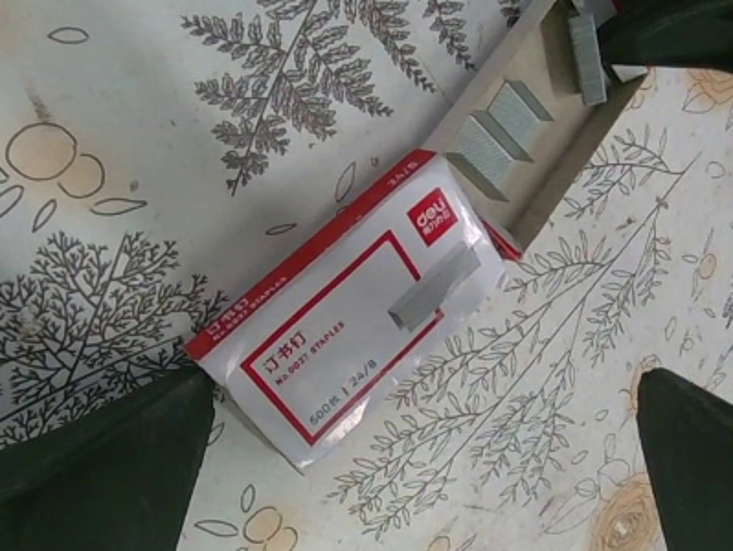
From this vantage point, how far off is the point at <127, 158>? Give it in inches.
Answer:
5.4 inches.
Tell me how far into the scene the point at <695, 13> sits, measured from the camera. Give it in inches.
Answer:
5.9 inches.
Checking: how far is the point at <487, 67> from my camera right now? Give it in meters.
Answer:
0.171 meters.
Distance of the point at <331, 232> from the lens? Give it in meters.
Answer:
0.155 meters.
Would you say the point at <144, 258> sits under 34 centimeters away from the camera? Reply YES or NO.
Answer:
YES.
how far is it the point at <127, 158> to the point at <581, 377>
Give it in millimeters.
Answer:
147 millimeters.
